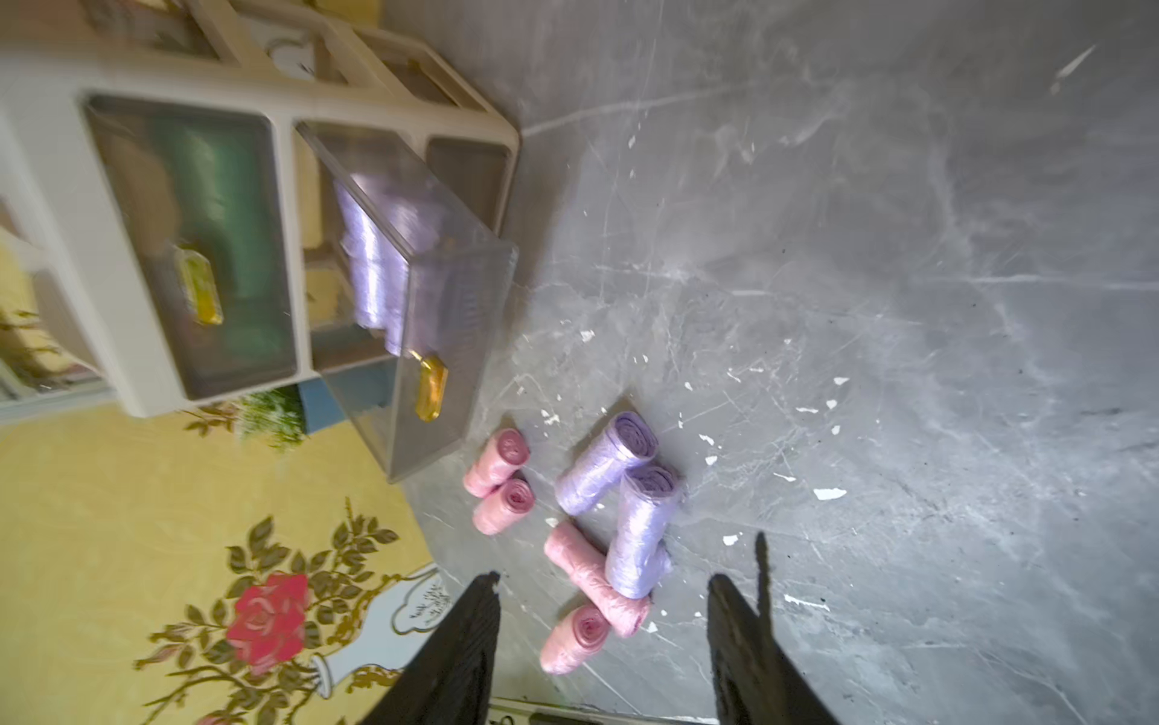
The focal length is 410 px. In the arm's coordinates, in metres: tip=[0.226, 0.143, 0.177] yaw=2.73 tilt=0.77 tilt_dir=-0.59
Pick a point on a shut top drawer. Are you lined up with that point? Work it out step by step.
Shut top drawer: at (221, 238)
Spot straight below the gripper: (825, 384)
Error right in the image ≈ -0.273 m
Error up in the image ≈ 0.064 m
Image right, in the arm's axes = (cos(yaw), sin(yaw)) = (cos(2.73), sin(2.73)) = (-0.916, 0.400)
Image up, in the arm's axes = (-sin(yaw), cos(yaw)) = (-0.400, -0.916)
Move = error right · image right + error up · image up = -0.273 · (-0.916, 0.400) + 0.064 · (-0.400, -0.916) = (0.224, -0.168) m
New position = tip + move = (0.226, 0.143) + (0.224, -0.168) = (0.450, -0.025) m
Length of the move = √(0.224² + (-0.168)²) = 0.280 m
Lined up (within 0.02 m)? 0.280 ≥ 0.02, so no
